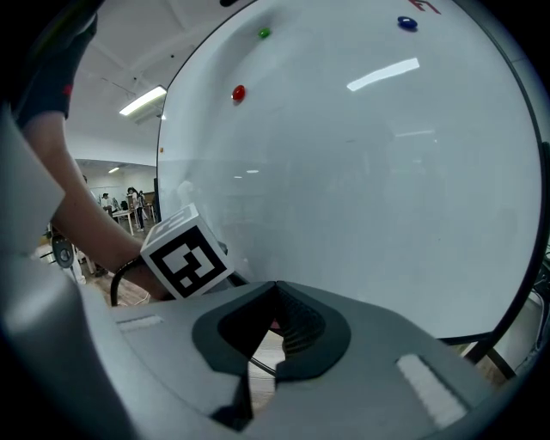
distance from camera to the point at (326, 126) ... 126 millimetres
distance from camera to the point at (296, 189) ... 160 millimetres
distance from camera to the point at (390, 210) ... 109 millimetres
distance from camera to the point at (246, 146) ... 188 millimetres
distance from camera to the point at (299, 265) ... 179 millimetres
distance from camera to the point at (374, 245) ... 124 millimetres
